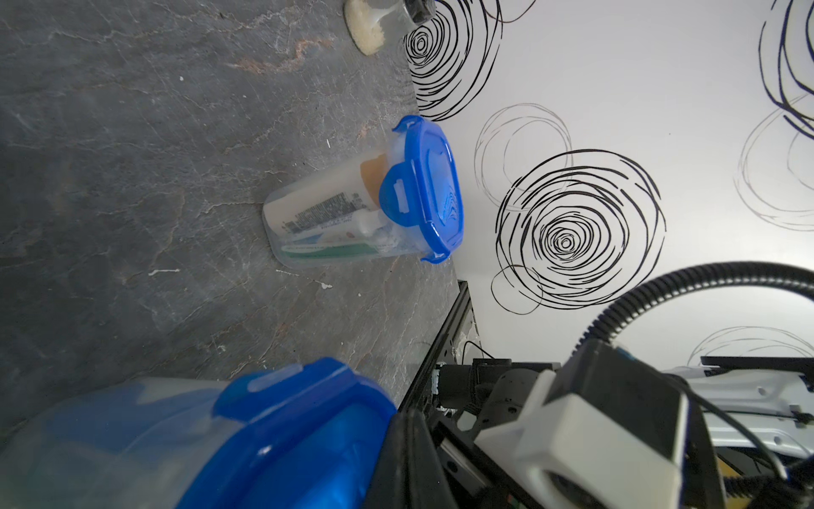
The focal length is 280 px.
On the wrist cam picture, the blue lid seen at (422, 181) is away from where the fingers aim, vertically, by 0.052 m up.
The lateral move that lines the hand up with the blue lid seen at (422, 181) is 0.010 m right.
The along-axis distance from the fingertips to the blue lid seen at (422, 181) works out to 0.098 m.
